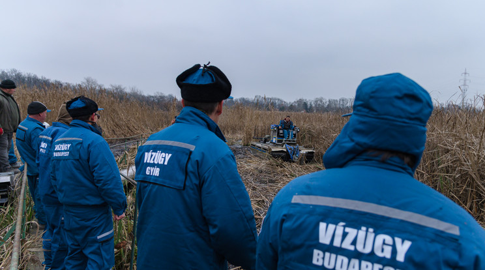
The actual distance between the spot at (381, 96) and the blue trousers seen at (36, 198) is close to 4.35 meters.
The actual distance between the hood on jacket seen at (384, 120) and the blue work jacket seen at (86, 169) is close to 2.51 meters.
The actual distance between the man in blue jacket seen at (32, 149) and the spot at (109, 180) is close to 2.22 meters.
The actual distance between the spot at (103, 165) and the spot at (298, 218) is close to 2.08 meters.
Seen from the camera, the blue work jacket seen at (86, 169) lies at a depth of 2.79 meters.
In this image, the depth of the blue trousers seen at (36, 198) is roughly 4.05 meters.
